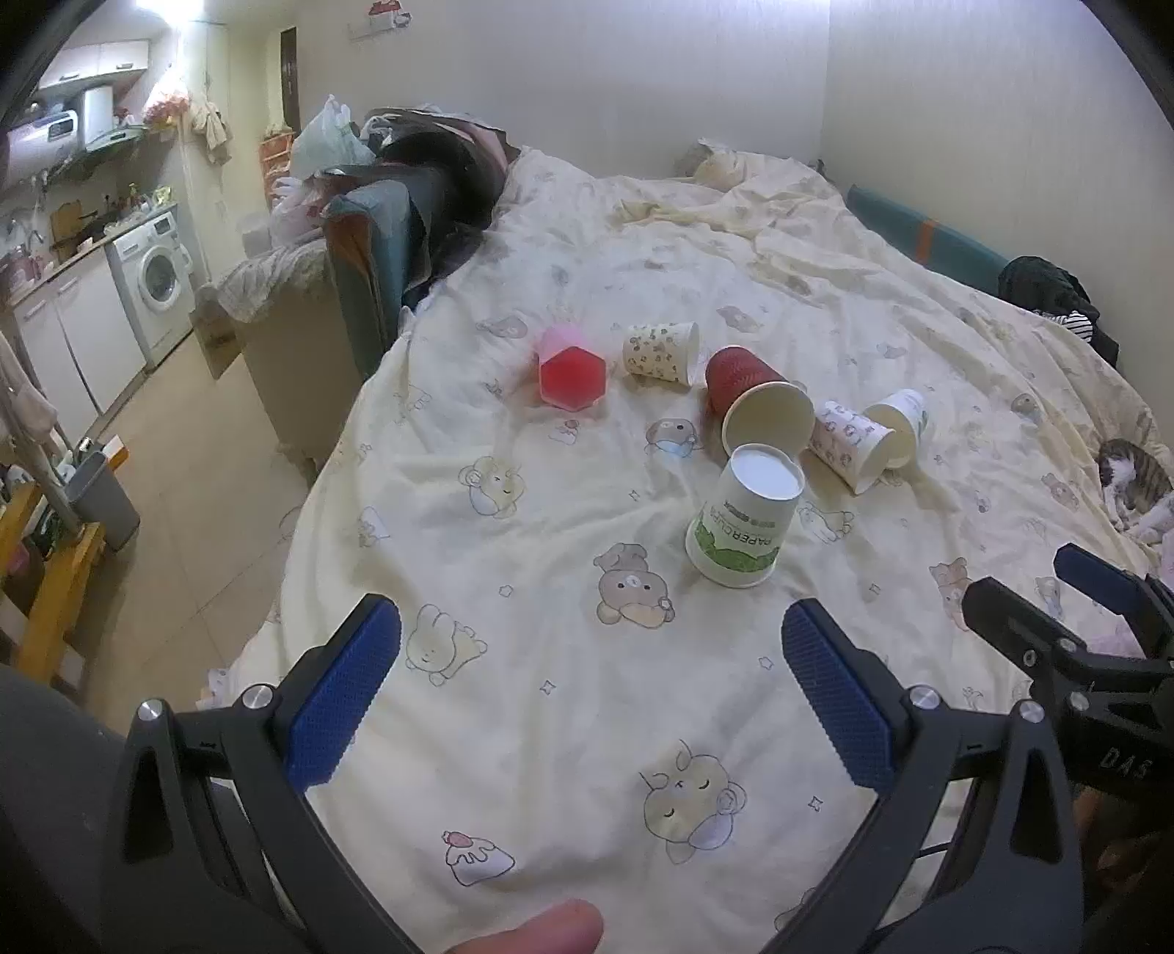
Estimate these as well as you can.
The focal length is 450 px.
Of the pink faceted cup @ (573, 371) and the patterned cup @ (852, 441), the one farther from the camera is the pink faceted cup.
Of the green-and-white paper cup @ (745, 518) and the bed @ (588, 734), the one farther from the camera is the green-and-white paper cup.
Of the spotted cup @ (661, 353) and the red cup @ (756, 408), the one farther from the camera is the spotted cup.
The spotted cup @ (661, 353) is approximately 74 millimetres in width.
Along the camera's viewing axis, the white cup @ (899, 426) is 358 millimetres out.
